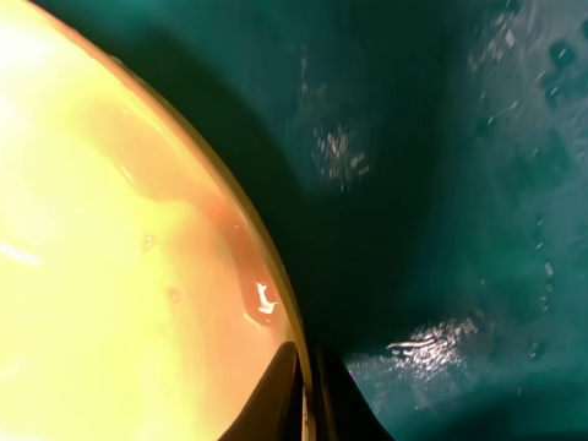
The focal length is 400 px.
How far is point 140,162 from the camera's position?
0.09m

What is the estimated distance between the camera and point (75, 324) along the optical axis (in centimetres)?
10.9

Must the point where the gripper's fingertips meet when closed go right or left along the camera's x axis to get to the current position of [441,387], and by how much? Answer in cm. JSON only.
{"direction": "right", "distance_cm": 3.3}

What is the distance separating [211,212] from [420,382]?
0.06 meters

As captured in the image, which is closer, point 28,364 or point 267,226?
point 267,226

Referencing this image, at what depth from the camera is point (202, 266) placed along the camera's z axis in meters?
0.09

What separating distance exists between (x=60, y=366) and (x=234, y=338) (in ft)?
0.19

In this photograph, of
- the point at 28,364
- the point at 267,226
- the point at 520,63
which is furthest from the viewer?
the point at 28,364

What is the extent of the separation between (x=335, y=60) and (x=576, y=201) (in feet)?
0.17

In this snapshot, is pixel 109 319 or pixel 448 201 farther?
pixel 109 319

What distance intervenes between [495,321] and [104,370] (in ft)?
0.34

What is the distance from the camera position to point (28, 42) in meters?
0.09

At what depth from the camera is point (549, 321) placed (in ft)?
0.27

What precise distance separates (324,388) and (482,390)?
0.148 ft

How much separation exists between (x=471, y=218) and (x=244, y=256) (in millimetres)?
49

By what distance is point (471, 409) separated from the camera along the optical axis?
9.4 centimetres

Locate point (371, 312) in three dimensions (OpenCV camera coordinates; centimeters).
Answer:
(1.8, 2.1, 9.2)

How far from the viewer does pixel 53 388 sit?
0.12 m

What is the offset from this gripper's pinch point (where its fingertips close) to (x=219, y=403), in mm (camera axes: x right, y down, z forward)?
(-23, 15, 12)

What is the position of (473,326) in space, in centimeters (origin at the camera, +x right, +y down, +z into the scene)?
(4.0, 2.3, 8.6)

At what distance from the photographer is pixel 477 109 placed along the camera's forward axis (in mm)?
72

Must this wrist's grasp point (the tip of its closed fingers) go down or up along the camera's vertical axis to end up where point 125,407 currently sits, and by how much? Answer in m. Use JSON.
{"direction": "down", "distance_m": 0.019}

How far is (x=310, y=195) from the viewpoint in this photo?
85 millimetres

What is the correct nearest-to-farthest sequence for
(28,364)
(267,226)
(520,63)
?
(520,63), (267,226), (28,364)

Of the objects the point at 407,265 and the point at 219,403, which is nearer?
the point at 407,265

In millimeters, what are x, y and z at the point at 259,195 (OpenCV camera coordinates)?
(-8, -6, 88)

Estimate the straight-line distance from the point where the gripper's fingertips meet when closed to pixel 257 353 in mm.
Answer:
13
